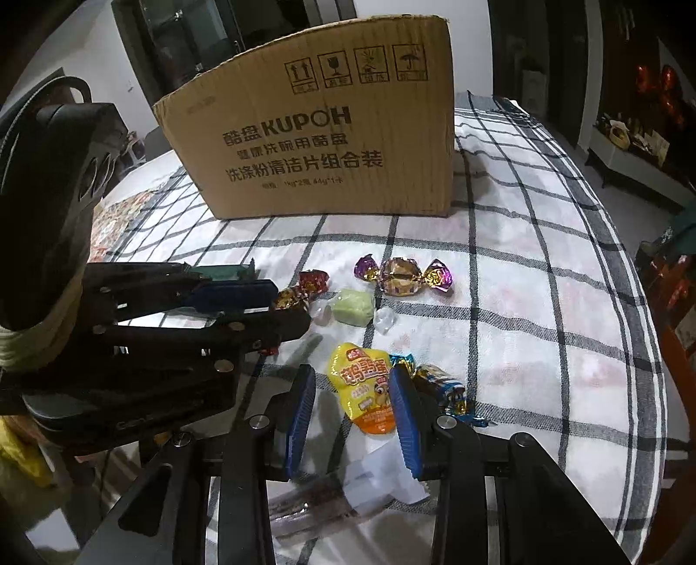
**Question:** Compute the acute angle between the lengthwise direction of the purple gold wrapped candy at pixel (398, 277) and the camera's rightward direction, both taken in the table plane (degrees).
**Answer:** Around 12°

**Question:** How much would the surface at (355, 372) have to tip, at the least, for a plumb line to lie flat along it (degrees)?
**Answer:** Around 84°

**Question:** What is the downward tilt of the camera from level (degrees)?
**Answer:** Around 51°

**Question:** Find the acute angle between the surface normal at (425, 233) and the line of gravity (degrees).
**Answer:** Around 0°

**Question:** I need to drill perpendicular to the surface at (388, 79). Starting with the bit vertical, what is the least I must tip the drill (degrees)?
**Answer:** Around 89°

